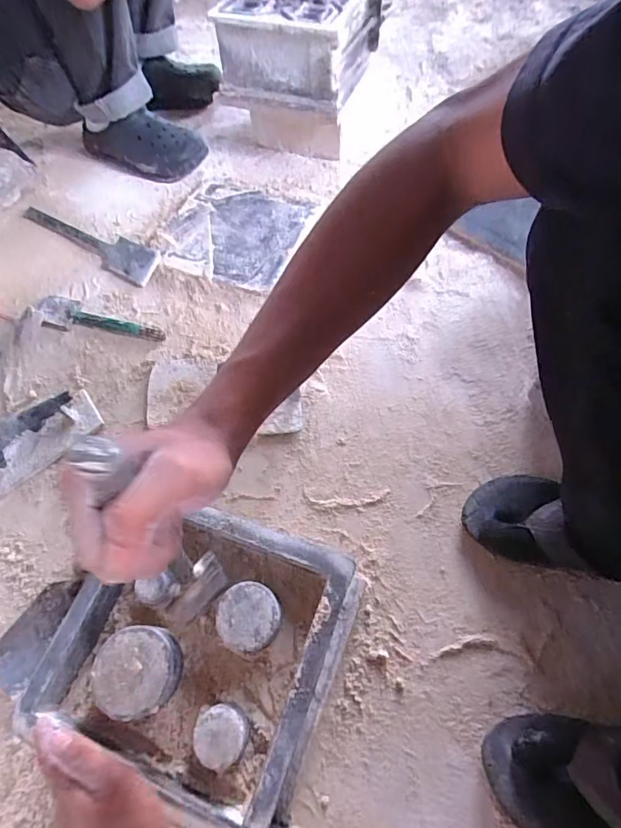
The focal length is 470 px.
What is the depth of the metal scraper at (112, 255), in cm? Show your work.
Edges: (27, 208), (153, 272)
Physical size ≈ 25.5 cm
Size in pixels = √((153 − 27)² + (272 − 208)²) = 141 px
Distance from the camera = focal length × physical size ÷ size in pixels = 470 × 25.5 ÷ 141 = 85.0 cm
